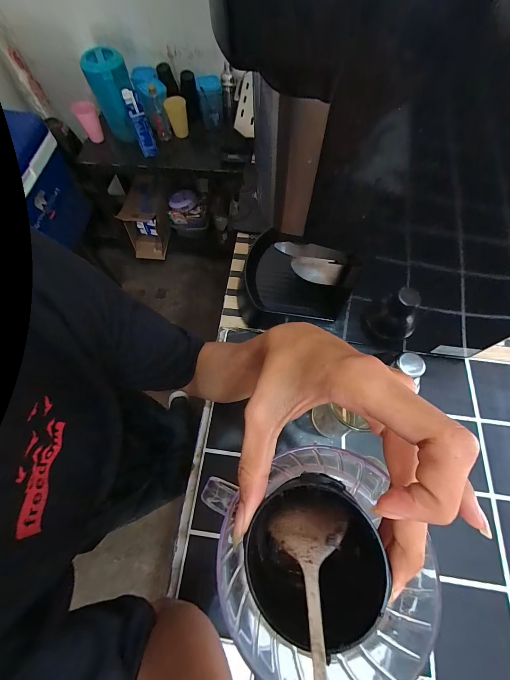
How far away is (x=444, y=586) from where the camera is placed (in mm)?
340

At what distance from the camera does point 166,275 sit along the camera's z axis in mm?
1607

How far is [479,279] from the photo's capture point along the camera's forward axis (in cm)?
48.4

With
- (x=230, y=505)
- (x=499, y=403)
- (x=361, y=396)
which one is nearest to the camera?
(x=361, y=396)

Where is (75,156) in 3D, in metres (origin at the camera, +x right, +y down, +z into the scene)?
(-0.695, -0.710, 1.084)

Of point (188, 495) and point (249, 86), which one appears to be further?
point (249, 86)

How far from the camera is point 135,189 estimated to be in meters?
1.298

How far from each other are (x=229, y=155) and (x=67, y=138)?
1.998 ft

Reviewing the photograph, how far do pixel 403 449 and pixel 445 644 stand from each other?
1.262 ft

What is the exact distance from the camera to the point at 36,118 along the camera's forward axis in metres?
0.880

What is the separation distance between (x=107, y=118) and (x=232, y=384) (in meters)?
1.267

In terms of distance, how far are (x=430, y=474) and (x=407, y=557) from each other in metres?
0.054

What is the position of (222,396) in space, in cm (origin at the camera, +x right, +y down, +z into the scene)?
(-3.8, 6.6, 32.5)

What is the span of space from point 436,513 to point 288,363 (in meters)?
0.097

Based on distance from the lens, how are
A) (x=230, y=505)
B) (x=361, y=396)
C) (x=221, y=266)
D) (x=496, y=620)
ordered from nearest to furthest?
1. (x=361, y=396)
2. (x=230, y=505)
3. (x=496, y=620)
4. (x=221, y=266)

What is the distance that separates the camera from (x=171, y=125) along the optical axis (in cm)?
109.6

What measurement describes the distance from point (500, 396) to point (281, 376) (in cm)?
45.0

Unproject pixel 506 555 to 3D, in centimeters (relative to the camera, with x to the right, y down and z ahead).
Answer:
(31.9, 27.2, 35.4)

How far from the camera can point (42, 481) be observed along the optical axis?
24.6cm

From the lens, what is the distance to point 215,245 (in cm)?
147.4

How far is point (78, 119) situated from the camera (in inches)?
41.23

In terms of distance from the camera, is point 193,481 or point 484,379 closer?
point 193,481
